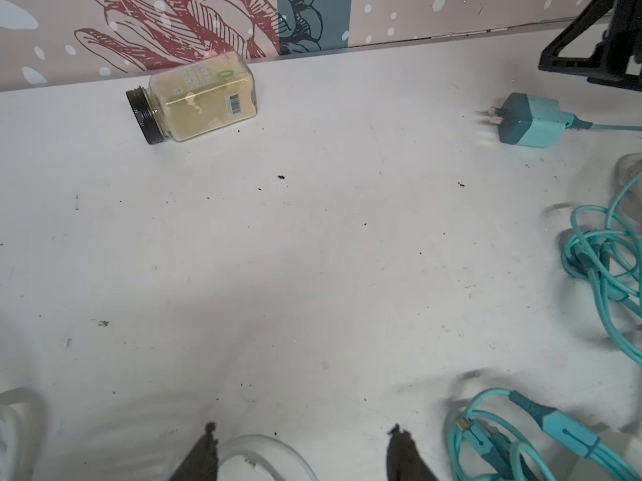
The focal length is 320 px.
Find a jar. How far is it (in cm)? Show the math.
Pixel: (196, 97)
Endpoints: (136, 118), (253, 79)
Apparent size = √((253 - 136)² + (118 - 79)²) = 123 px
Real size ≈ 10.4 cm
Distance from the camera = focal length · real size / apparent size = 320 · 10.4 / 123 = 27.1 cm
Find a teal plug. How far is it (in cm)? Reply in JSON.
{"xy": [530, 119], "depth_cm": 28.5}
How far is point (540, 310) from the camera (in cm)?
23.5
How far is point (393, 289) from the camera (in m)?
0.239
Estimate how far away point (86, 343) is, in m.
0.216
